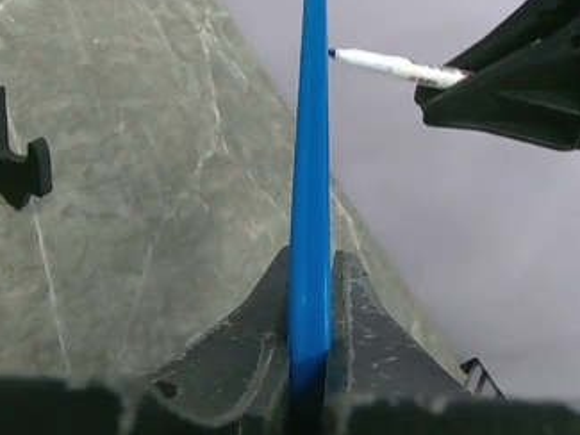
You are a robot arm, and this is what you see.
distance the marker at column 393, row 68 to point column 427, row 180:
48 cm
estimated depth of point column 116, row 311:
41 cm
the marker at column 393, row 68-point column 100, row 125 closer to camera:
the marker at column 393, row 68
